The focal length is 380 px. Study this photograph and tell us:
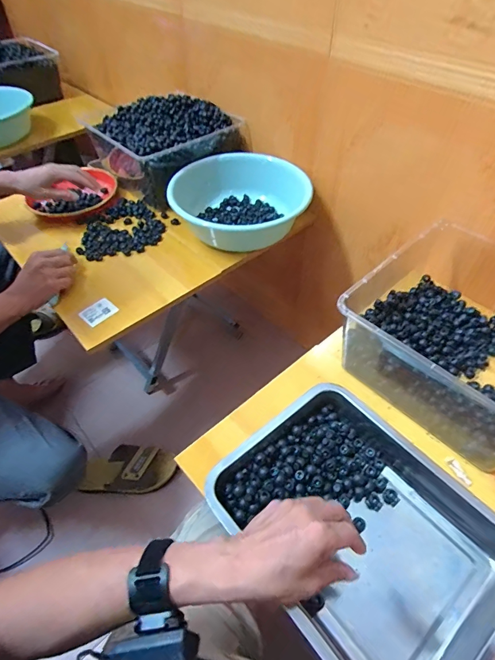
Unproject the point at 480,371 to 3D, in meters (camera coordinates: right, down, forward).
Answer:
(0.371, 0.065, 0.610)

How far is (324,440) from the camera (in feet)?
1.697

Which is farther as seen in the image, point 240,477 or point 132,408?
point 132,408

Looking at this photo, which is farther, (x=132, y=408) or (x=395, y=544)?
(x=132, y=408)

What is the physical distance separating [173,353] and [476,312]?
809 millimetres

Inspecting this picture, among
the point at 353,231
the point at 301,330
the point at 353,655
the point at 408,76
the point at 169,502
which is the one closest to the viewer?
the point at 353,655

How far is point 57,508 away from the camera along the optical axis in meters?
0.914

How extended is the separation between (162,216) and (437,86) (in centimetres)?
60.0

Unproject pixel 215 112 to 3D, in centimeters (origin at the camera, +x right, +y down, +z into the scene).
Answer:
(-8.0, -54.8, 96.7)

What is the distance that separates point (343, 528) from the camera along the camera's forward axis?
0.371m

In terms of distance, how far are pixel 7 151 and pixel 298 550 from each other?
1.398 metres

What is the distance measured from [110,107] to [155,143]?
2.944 feet

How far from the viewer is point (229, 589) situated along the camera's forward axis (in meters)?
0.335

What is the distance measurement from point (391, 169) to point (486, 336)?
34.9cm

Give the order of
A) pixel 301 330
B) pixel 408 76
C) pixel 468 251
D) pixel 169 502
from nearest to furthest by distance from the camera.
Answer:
pixel 408 76 → pixel 468 251 → pixel 169 502 → pixel 301 330

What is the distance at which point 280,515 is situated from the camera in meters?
0.377

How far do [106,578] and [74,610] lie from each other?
3.1 centimetres

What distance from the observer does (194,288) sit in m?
0.760

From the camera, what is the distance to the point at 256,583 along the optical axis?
335mm

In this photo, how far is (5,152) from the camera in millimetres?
1199

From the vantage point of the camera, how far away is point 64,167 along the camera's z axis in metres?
0.854

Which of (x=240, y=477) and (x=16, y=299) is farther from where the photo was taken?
(x=16, y=299)

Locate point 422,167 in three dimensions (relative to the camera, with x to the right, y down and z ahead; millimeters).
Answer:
(310, -288, 677)
